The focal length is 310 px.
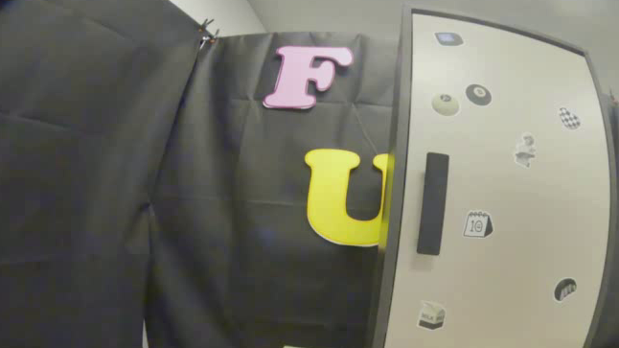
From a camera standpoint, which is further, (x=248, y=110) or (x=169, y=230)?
(x=248, y=110)

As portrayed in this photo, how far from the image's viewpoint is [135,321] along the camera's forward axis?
742mm

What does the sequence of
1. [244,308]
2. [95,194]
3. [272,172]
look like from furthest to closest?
[272,172], [244,308], [95,194]

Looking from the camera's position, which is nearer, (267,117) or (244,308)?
(244,308)

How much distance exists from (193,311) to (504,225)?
2.980ft

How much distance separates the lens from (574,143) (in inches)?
14.52

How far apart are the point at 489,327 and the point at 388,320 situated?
156mm

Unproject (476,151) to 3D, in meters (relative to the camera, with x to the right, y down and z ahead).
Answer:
(0.238, -0.048, 0.399)

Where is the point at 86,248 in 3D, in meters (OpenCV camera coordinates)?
(-0.638, 0.184, 0.675)

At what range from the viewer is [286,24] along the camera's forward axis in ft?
8.398

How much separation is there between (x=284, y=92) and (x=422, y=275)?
911 mm

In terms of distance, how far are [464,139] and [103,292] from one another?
0.971 metres

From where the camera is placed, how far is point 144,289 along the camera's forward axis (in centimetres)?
81.4

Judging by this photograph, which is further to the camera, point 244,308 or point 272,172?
point 272,172

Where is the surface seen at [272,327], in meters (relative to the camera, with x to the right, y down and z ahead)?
(-0.125, 0.519, 0.817)

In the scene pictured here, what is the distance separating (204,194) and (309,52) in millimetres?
731

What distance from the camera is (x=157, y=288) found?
2.785 feet

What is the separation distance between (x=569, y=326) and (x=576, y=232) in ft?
0.586

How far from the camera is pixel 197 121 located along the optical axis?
1055mm

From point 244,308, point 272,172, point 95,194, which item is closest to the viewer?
point 95,194

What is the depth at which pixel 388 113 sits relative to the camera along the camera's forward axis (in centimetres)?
102.2

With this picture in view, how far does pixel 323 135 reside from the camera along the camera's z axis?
39.93 inches

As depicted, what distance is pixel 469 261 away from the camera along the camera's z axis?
0.364 m
